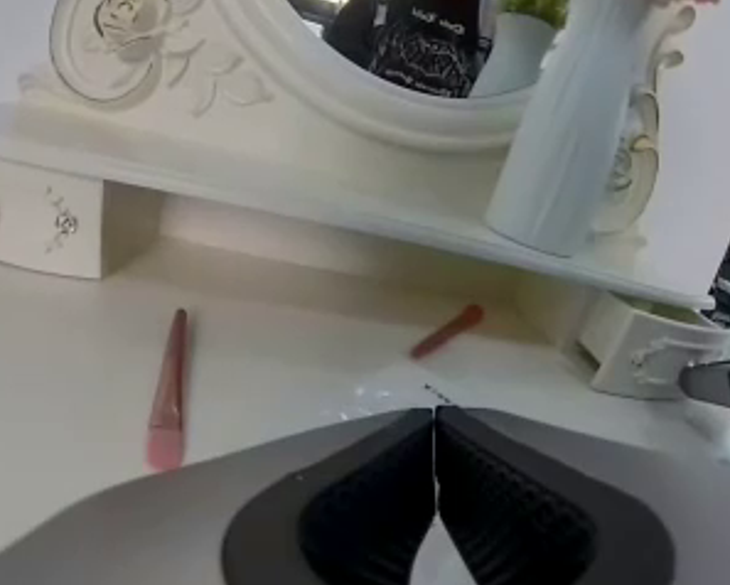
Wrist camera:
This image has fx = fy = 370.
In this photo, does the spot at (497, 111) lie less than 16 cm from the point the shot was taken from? no
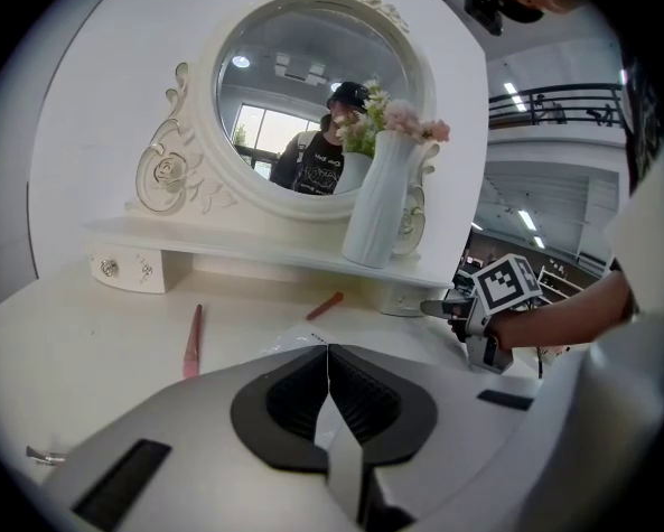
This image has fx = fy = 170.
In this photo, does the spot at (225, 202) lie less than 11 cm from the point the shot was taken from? no
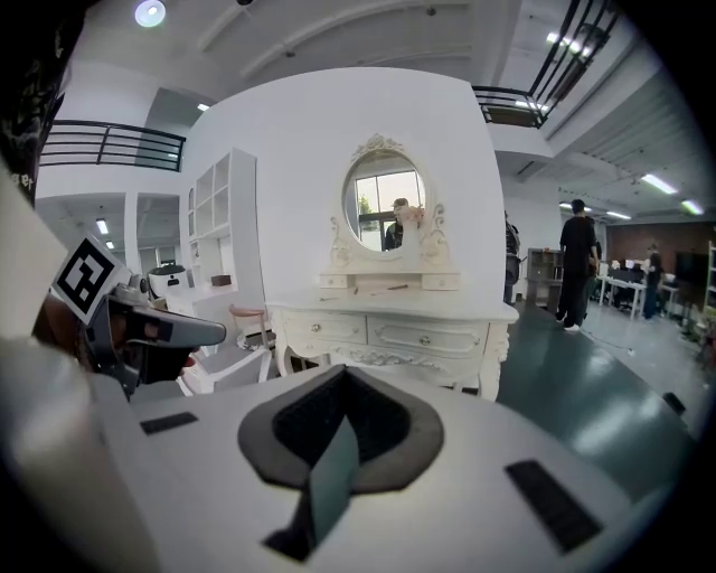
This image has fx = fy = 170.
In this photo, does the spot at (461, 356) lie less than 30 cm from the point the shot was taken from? no
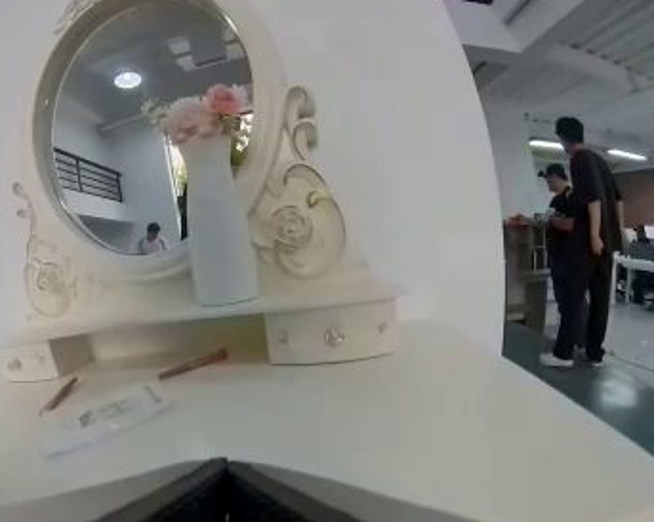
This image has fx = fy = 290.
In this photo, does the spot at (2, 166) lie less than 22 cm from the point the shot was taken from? no
